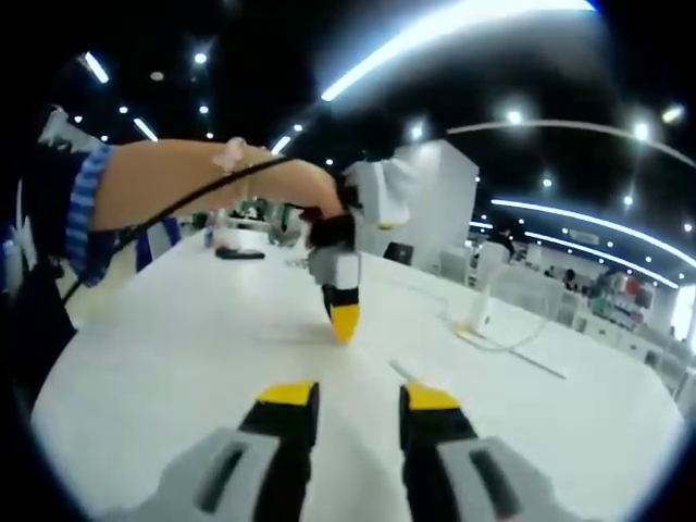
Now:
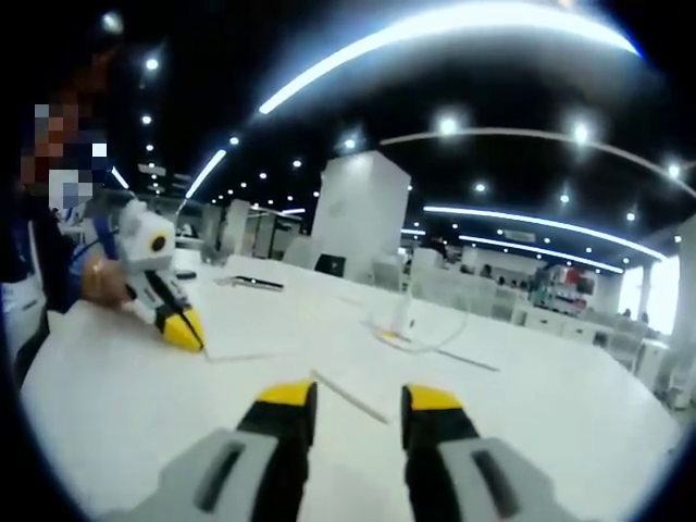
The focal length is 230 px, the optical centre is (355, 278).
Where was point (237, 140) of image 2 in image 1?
[301, 127]
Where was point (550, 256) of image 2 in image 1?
[612, 261]
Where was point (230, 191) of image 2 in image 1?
hidden
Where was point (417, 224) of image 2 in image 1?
[484, 217]
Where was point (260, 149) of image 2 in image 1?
[325, 136]
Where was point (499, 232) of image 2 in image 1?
[564, 231]
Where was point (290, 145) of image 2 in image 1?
[356, 132]
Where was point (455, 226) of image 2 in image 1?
[521, 222]
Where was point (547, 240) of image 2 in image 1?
[610, 244]
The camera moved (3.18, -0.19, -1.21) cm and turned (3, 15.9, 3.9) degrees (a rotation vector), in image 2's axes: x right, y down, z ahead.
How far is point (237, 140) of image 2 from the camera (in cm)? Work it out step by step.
In image 1: (301, 127)
Lens distortion: too large to triangulate
Depth by eye ≈ 284.7 cm
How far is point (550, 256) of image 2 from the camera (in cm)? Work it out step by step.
In image 1: (612, 261)
Lens distortion: too large to triangulate
Depth by eye ≈ 369.5 cm
